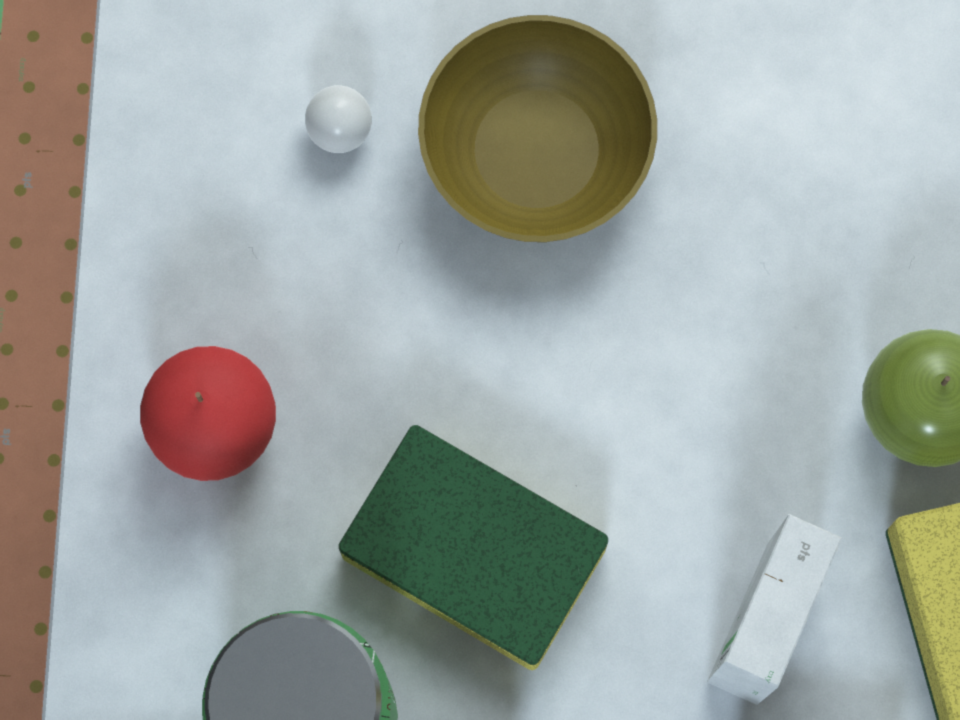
- Give me the depth of the sponge at column 473, row 547. [m] No need to be exact. Number only.
= 1.10
- Let me know the depth of the ball at column 338, row 119. [m] No need to be exact. Number only.
= 1.14
- How far is the box at column 774, row 610 from me, looking through this camera, in m? No need to be exact. Number only.
= 1.03
- Let me know whether the bowl at column 537, row 128 is farther from the camera than 2 metres.
= no
